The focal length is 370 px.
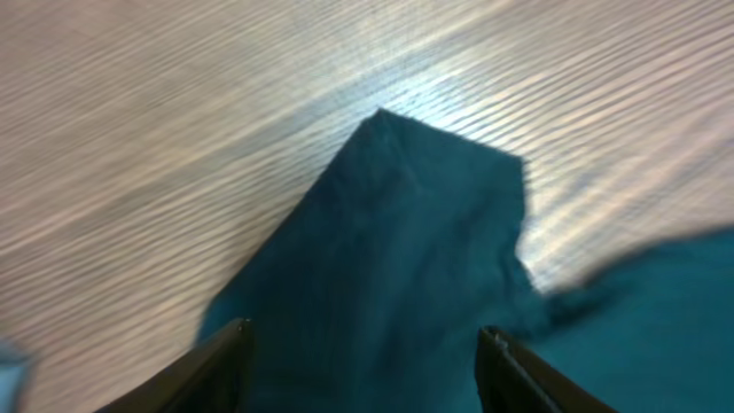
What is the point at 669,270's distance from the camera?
0.19 m

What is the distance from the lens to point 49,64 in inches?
7.42

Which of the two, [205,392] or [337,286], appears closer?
[205,392]

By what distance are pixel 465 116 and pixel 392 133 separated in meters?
0.04

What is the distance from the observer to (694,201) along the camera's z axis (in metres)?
0.19

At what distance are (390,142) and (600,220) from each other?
4.48 inches

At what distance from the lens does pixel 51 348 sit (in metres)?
0.19

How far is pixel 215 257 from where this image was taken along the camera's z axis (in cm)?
18.7

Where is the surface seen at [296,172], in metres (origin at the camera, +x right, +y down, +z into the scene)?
(-0.036, -0.017, 0.188)

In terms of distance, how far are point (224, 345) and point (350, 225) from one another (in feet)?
0.37

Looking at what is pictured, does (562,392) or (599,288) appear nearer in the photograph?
(562,392)

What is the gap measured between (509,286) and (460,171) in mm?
63

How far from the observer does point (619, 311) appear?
0.613 feet

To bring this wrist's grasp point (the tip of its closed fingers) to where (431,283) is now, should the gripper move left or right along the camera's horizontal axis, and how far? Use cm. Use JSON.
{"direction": "right", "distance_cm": 3.3}

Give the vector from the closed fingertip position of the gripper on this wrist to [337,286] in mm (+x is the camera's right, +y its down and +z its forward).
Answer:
(-14, 6, 92)

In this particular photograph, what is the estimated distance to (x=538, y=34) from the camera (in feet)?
0.62

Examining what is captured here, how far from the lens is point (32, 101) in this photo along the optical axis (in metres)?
0.19

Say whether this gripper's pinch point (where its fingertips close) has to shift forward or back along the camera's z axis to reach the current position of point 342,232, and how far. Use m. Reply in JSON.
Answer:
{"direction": "forward", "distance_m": 0.092}

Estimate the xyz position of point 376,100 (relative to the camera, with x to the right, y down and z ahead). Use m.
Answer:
(0.004, -0.054, 0.189)

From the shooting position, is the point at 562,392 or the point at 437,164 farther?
the point at 437,164

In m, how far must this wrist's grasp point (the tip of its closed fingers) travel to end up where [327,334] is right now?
0.10

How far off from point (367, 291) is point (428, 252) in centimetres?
3.6

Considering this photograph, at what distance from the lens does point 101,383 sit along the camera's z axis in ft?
0.61

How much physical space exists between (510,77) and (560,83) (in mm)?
26

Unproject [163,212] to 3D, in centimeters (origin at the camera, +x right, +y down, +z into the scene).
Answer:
(-10.4, 0.3, 18.7)
